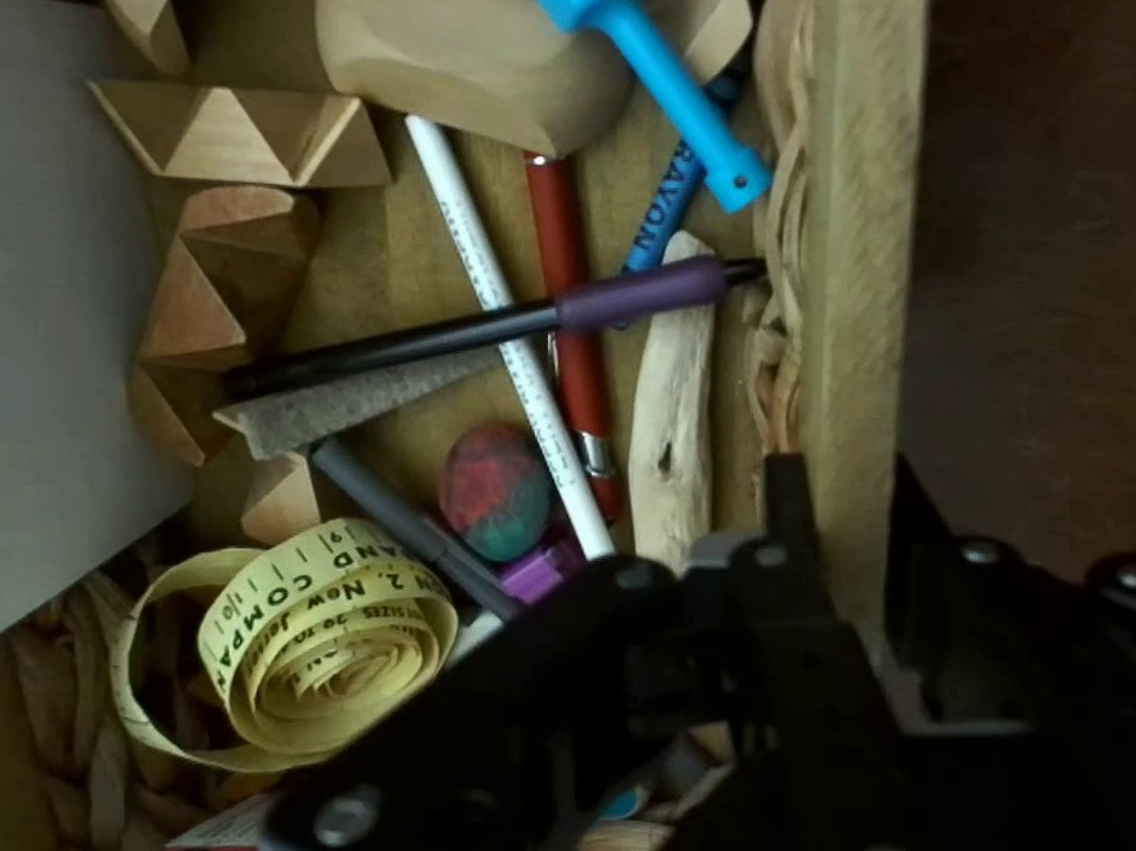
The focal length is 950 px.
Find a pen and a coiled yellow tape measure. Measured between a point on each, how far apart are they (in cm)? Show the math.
Pen: pixel (602, 304), depth ≈ 20.8 cm
Coiled yellow tape measure: pixel (328, 629), depth ≈ 20.4 cm
Offset across the image ≈ 9.2 cm
Depth offset = 20.8 - 20.4 = 0.4 cm
Straight-line distance = √(offset across the image² + depth offset²) = √(9.2² + 0.4²) = 9.2 cm
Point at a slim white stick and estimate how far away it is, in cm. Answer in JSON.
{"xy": [431, 143], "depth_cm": 20.5}
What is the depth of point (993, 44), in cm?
20.9
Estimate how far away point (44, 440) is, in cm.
19.3
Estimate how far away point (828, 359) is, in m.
0.135
